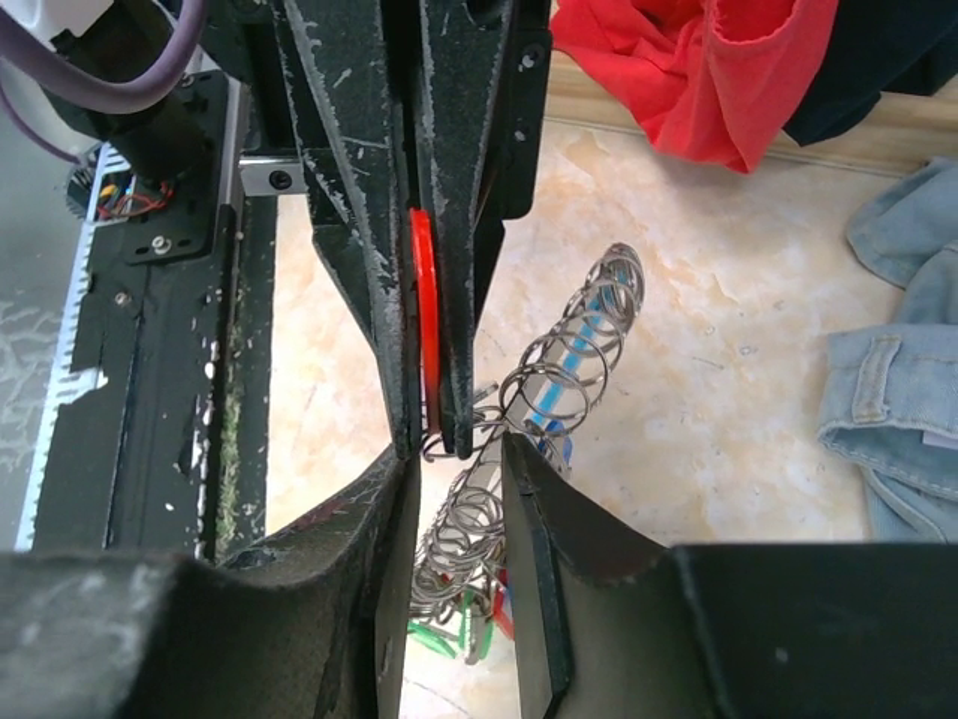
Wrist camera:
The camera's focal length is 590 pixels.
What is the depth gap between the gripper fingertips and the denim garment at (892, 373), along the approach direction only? Approx. 0.094 m
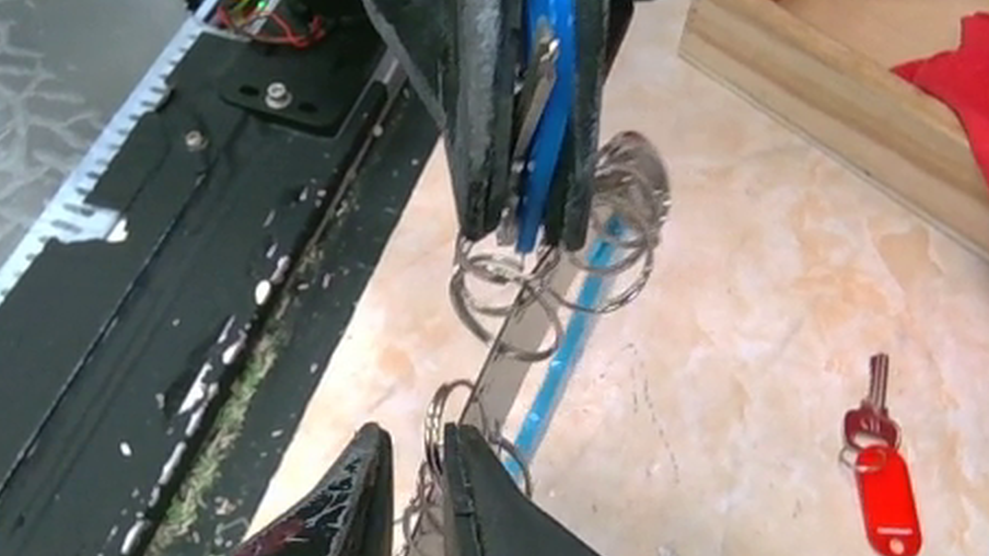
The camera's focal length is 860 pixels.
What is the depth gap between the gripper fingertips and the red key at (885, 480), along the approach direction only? Approx. 0.101 m
